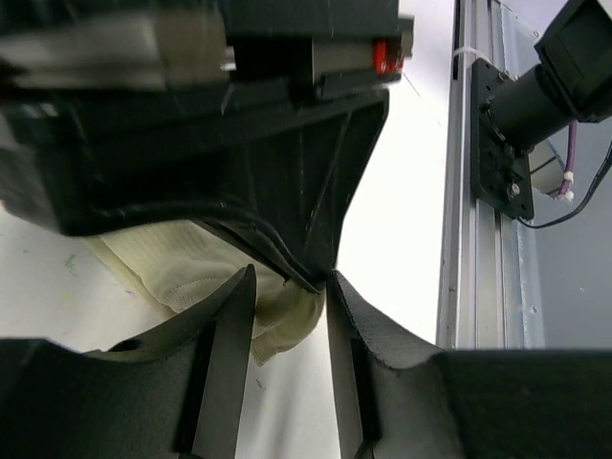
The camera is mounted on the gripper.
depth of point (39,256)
Point (39,256) sits about 6.6 inches away.
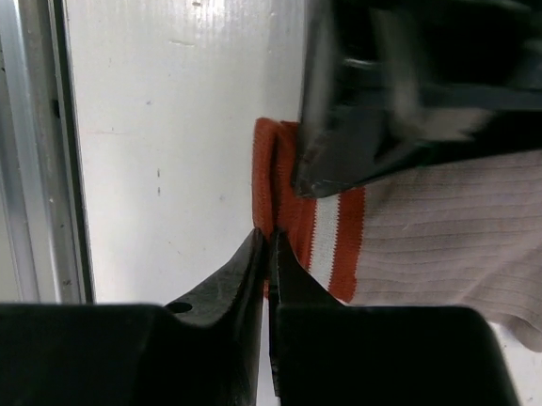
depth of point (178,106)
Point (178,106) sits about 5.8 inches away.
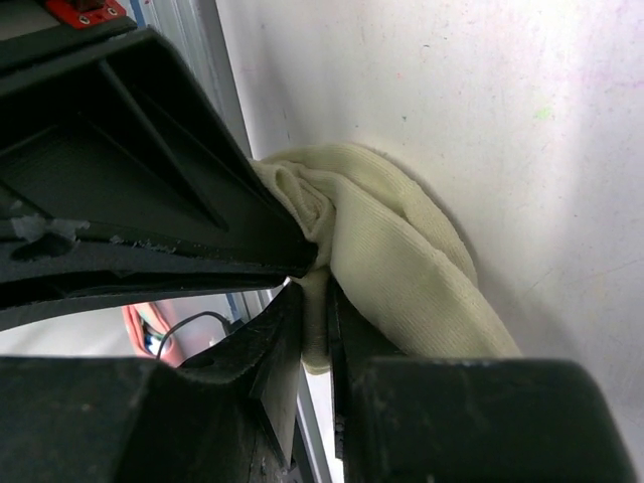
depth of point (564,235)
Point (564,235) sits about 3.2 inches away.
